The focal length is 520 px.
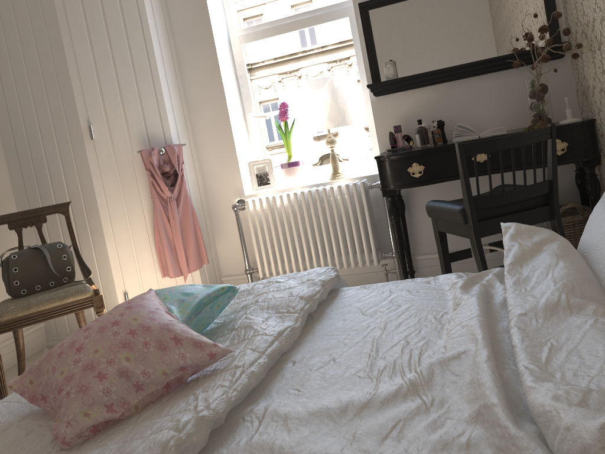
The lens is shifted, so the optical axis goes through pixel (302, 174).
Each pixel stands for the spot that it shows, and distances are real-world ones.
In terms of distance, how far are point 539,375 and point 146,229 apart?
2750 millimetres

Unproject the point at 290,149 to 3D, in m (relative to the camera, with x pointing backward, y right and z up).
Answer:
(-3.49, -0.08, 0.16)

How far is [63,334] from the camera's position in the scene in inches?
129

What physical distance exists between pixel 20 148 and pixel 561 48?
3211 millimetres

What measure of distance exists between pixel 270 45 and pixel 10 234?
2.06 m

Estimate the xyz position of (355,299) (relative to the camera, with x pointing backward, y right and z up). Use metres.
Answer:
(-1.57, 0.16, -0.38)

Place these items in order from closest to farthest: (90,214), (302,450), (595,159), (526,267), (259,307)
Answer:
(302,450) → (526,267) → (259,307) → (595,159) → (90,214)

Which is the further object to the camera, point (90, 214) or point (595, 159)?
point (90, 214)

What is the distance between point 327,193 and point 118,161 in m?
1.28

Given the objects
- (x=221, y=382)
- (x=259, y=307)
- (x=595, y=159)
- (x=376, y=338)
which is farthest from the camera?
(x=595, y=159)

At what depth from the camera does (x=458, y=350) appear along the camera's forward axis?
1039 mm

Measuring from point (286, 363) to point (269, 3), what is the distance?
2916 millimetres

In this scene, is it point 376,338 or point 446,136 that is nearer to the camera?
point 376,338

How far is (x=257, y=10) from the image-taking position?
365 cm

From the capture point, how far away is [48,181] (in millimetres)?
3187

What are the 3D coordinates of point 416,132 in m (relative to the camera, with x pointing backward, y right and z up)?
(-2.96, 0.65, 0.24)

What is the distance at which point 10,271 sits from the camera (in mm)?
2518

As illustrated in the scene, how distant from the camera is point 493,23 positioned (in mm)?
2952

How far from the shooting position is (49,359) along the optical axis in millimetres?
1131

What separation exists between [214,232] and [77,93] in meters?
1.26

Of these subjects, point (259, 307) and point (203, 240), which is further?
point (203, 240)

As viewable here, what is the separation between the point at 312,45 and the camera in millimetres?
3534

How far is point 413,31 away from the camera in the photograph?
3.08 m
